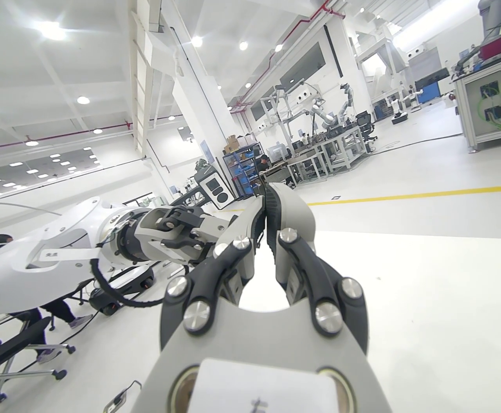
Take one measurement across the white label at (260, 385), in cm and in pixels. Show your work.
Actual span ~ 3.6 cm
Endpoints: (195, 385), (335, 385)
Span in pixels = 335 - 195 = 140 px
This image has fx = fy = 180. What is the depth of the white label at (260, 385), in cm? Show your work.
Depth = focal length * actual span / span in pixels = 180 * 3.6 / 140 = 4.6 cm
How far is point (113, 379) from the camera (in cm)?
125.6
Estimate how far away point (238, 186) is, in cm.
497.3
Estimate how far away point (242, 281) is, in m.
0.085
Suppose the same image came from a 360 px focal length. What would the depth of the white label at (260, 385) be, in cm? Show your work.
Depth = focal length * actual span / span in pixels = 360 * 3.6 / 140 = 9.3 cm
